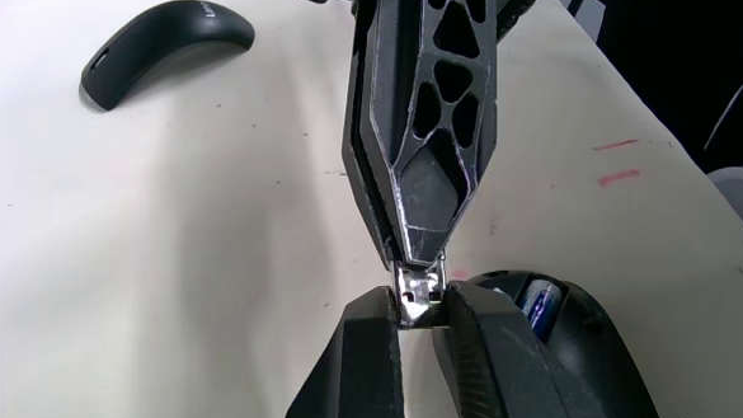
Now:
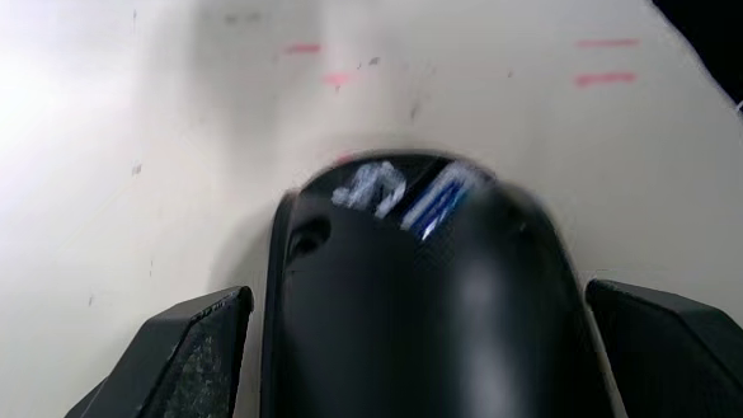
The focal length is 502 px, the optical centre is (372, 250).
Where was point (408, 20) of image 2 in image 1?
hidden
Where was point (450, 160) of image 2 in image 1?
[534, 279]
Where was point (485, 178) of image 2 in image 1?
[559, 289]
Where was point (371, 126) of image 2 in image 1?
[466, 247]
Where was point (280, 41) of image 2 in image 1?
hidden
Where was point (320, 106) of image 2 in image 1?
hidden
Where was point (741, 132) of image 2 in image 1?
[721, 203]
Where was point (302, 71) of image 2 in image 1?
hidden
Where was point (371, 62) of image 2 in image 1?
hidden
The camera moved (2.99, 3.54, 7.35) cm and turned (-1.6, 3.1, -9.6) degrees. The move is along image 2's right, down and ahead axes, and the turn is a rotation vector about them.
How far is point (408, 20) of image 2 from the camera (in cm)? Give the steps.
Match in image 1: hidden, so can't triangulate
Depth by eye: about 18.0 cm
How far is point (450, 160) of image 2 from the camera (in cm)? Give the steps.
Match in image 1: (534, 279)
Lens distortion: small
With the camera's turn undone = (534, 279) rotated by (1.6, -3.1, 9.6) degrees = (499, 289)
Shift in y = 289 - 160 = 129 px
Pixels from centre = 289 - 250 = 39 px
Depth = (focal length * move down - pixels from centre * move ahead) / shift = (502 * 3.54 - 39 * 7.35) / 129 = (1777.08 - 286.65) / 129 = 1490.43 / 129 = 11.6 cm
